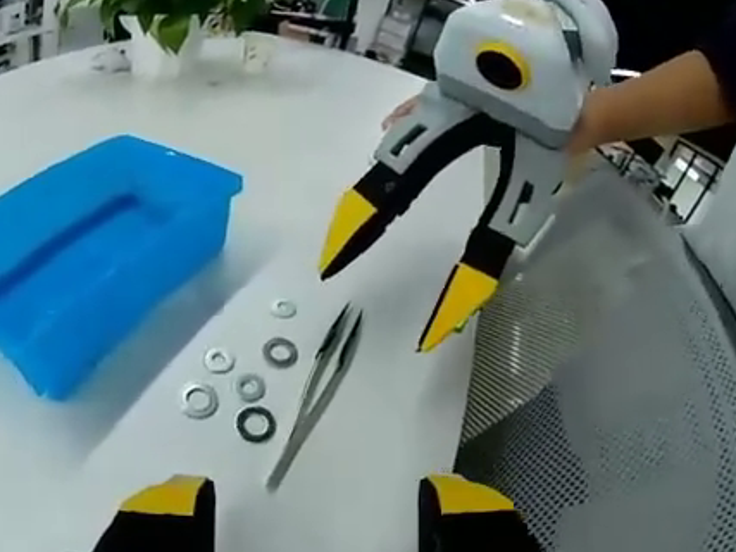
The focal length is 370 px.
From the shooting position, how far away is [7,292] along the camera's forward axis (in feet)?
0.451

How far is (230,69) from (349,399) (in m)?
0.746

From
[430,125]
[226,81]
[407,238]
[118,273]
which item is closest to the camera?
[118,273]

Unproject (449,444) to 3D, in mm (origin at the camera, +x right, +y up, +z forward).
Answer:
(47, -90, 180)

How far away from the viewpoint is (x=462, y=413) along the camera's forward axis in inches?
7.85

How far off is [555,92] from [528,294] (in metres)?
0.208

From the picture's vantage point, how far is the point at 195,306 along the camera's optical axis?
19.0 cm

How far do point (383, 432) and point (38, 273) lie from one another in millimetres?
229

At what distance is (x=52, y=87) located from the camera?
1.358 ft

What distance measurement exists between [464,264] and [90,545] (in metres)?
0.208

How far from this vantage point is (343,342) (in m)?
0.209

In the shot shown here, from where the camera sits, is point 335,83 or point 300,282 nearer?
point 300,282

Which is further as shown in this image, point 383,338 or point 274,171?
point 274,171

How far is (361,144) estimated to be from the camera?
477 mm

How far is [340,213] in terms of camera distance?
0.623 ft

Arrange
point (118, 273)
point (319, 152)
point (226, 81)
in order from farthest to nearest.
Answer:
point (226, 81), point (319, 152), point (118, 273)

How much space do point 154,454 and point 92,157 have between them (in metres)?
0.204

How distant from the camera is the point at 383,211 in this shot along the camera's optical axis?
7.37 inches

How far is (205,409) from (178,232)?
9.1 cm

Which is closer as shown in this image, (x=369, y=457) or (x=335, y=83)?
(x=369, y=457)

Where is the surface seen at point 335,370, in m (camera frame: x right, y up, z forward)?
(-0.017, -0.051, 0.192)

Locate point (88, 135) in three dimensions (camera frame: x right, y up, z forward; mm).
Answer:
(-305, 174, 301)

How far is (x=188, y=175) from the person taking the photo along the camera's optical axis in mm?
215
